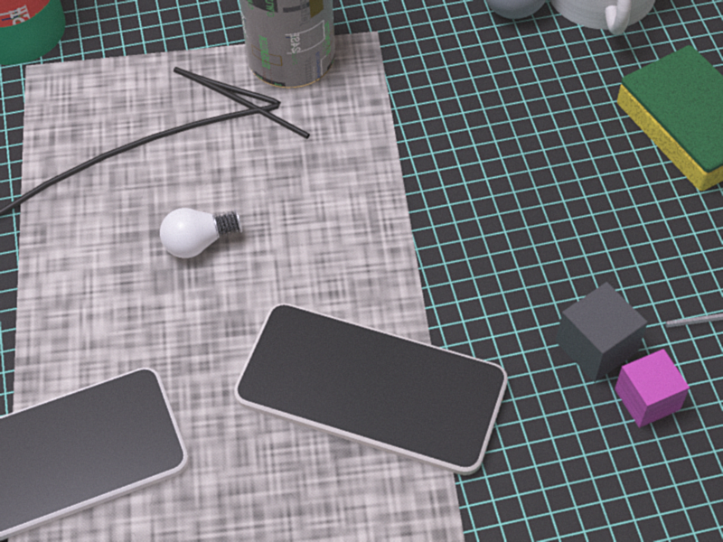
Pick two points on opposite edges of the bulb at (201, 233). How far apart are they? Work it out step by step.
Real span ≈ 2.6 cm
Endpoints: (201, 211), (201, 251)
Span in the image = 251 − 211 = 40 px
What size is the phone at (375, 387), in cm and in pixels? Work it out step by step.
Real span ≈ 16.0 cm
Endpoints: (252, 349), (494, 424)
Span in the image = √((494 − 252)² + (424 − 349)²) = 253 px
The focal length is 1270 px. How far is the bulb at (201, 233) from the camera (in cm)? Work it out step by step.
Depth = focal length × real span ÷ span in the image = 1270 × 2.6 ÷ 40 = 82.5 cm
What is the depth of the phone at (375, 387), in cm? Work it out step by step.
Depth = focal length × real span ÷ span in the image = 1270 × 16.0 ÷ 253 = 80.3 cm
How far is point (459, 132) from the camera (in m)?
0.92
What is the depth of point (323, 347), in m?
0.81
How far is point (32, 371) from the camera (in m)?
0.81
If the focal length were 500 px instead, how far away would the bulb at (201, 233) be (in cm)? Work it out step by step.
Depth = focal length × real span ÷ span in the image = 500 × 2.6 ÷ 40 = 32.5 cm
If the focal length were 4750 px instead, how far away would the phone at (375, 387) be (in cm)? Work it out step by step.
Depth = focal length × real span ÷ span in the image = 4750 × 16.0 ÷ 253 = 300.4 cm
